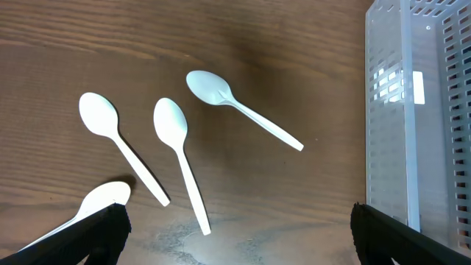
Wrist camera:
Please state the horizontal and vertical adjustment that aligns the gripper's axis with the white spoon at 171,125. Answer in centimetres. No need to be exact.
left by 8, down by 5
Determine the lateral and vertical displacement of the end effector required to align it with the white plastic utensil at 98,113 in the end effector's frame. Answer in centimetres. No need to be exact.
left by 17, down by 3
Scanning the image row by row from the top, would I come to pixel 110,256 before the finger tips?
no
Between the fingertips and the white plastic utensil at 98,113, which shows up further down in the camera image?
the fingertips
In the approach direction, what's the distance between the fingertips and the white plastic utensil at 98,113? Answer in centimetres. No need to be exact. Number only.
19
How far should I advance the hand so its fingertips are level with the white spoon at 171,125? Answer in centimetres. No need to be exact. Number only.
19
